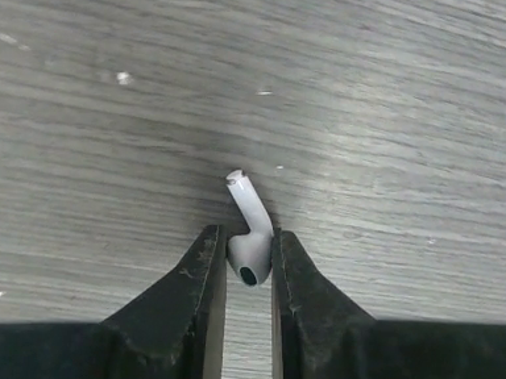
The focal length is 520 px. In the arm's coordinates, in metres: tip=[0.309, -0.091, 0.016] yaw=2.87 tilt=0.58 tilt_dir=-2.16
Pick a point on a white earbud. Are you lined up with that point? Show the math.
White earbud: at (248, 244)
Spot straight below the gripper: (244, 238)
Gap right in the image ≈ 0.001 m
Gap up in the image ≈ 0.000 m
Image right, in the arm's axes = (cos(yaw), sin(yaw)) = (cos(2.87), sin(2.87)) = (-0.963, 0.268)
Image up, in the arm's axes = (-sin(yaw), cos(yaw)) = (-0.268, -0.963)
Move = gap right × image right + gap up × image up = 0.001 × (-0.963, 0.268) + 0.000 × (-0.268, -0.963) = (-0.001, 0.000) m
Goal = tip + move = (0.309, -0.091) + (-0.001, 0.000) = (0.308, -0.091) m
Length of the move = √((-0.001)² + 0.000²) = 0.001 m
Lined up (within 0.02 m)? 0.001 < 0.02, so yes
